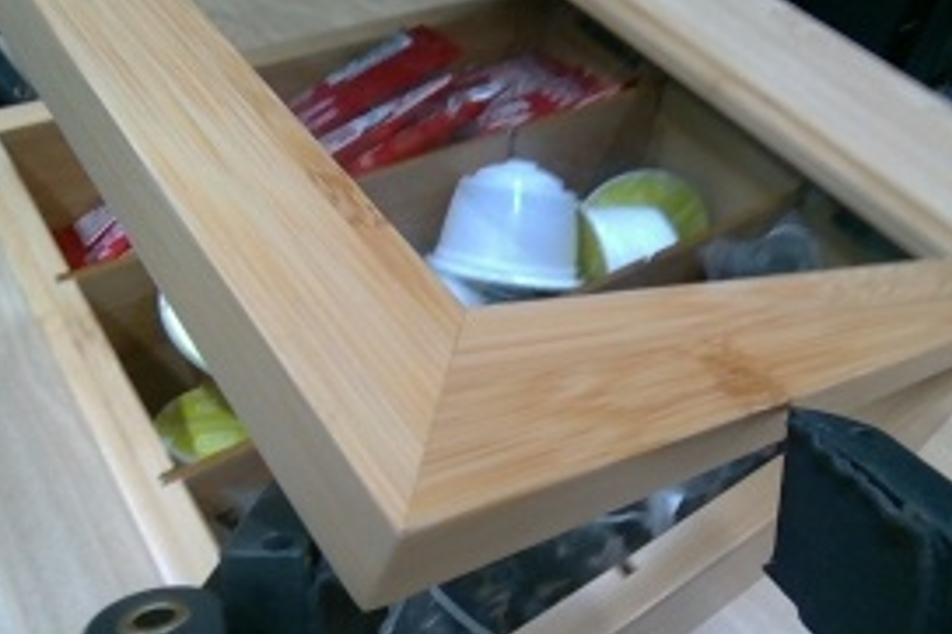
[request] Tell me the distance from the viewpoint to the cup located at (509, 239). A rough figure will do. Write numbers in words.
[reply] Twenty-three centimetres.
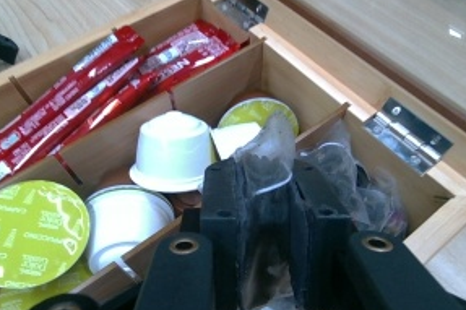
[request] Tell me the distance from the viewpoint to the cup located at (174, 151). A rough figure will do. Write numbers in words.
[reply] Eighteen centimetres.
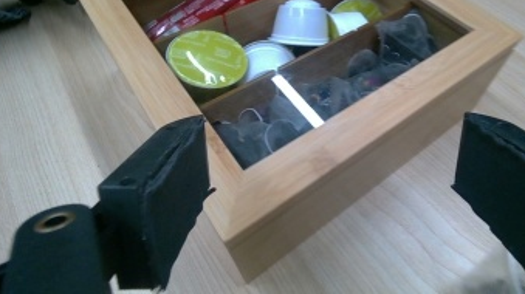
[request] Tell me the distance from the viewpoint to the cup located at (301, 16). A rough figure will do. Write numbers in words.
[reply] Twenty-five centimetres.
